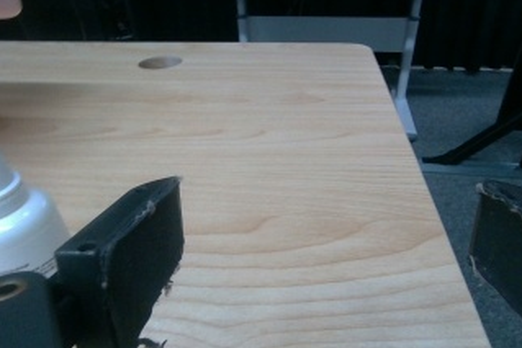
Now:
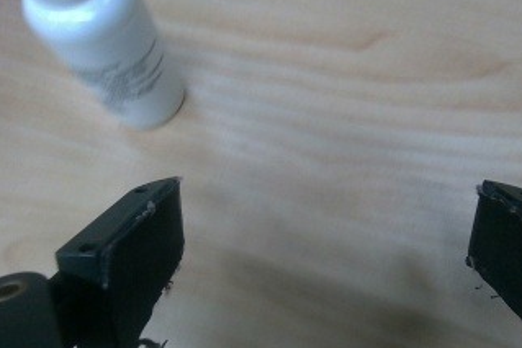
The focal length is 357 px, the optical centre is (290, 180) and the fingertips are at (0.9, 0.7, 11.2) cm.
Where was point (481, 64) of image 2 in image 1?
[345, 228]
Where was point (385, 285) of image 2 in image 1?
out of view
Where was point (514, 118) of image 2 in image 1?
[379, 261]
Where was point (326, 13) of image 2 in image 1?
[220, 211]
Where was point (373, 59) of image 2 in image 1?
[262, 237]
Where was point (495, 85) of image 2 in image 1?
[358, 241]
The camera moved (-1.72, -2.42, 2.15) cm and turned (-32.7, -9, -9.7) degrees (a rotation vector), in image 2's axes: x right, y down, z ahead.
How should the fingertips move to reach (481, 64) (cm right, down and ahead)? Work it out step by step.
Same point in image 1: (345, 228)
Lens distortion: small
Corrected for the turn = (345, 228) rotated by (32.7, 9, 9.7) degrees = (422, 27)
Parallax in x = 422 − 481 = -59 px
Pixels from centre = 422 − 290 = 132 px
Depth = (focal length × move right − pixels from centre × move ahead) / parallax = (357 × (-1.72) − 132 × 2.15) / (-59) = (-614.04 − 283.8) / (-59) = -897.84 / (-59) = 15.2 cm
Right of the camera = (x − centre x) × depth / focal length = (481 − 290) × 15.2 / 357 = 8.1 cm
Down from the camera = (y − centre y) × depth / focal length = (64 − 180) × 15.2 / 357 = -4.9 cm
Offset = (right, down, depth) − fingertips = (8.1, -4.9, 15.2) − (0.9, 0.7, 11.2) = (7.2, -5.6, 4.0) cm
Between the fingers? no
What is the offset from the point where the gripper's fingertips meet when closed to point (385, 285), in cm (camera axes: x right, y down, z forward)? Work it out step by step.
Same point in image 1: out of view, so can't triangulate
Estimated depth ≈ 11.7 cm
Right of the camera = (x − centre x) × depth / focal length = (385 − 290) × 11.7 / 357 = 3.1 cm
Down from the camera = (y − centre y) × depth / focal length = (285 − 180) × 11.7 / 357 = 3.4 cm
Offset = (right, down, depth) − fingertips = (3.1, 3.4, 11.7) − (0.9, 0.7, 11.2) = (2.2, 2.7, 0.5) cm
Between the fingers? no
